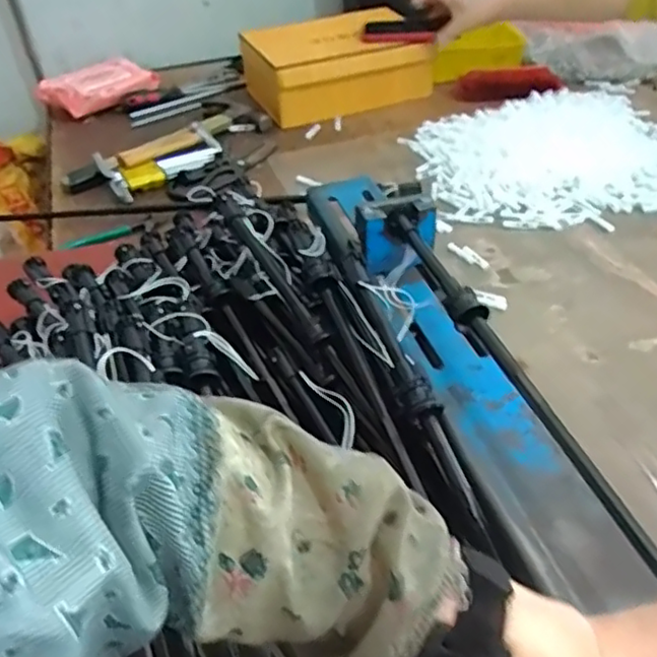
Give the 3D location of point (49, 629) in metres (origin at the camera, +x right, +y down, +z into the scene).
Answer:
(-0.077, 0.082, 0.177)

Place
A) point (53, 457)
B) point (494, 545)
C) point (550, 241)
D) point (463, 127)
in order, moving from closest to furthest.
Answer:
point (53, 457) → point (494, 545) → point (550, 241) → point (463, 127)

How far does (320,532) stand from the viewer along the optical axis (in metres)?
0.248

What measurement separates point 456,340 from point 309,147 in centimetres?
57.9

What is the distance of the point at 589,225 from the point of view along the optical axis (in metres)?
0.790

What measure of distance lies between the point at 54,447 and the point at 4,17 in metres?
0.974

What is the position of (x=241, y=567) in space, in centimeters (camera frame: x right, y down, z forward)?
(-3.2, 8.8, 23.6)

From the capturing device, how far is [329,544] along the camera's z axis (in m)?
0.246

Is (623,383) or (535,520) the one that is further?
(623,383)

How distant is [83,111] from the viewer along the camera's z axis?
1124 mm

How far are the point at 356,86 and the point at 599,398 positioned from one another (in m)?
0.705

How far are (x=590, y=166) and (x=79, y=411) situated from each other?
809 millimetres

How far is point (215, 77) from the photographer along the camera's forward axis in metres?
1.220

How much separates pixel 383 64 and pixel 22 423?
98.8 cm

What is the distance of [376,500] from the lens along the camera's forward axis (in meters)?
0.249

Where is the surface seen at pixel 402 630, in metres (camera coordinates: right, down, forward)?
(0.027, 0.111, 0.234)

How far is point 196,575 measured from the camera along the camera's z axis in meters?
0.233

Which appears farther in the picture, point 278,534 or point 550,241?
point 550,241

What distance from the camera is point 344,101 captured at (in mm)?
1086

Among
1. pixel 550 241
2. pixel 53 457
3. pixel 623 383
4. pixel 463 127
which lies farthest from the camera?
pixel 463 127

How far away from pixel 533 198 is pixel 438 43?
0.407 metres

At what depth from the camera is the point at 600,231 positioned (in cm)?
78.5

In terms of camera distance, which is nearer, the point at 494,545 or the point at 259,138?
the point at 494,545
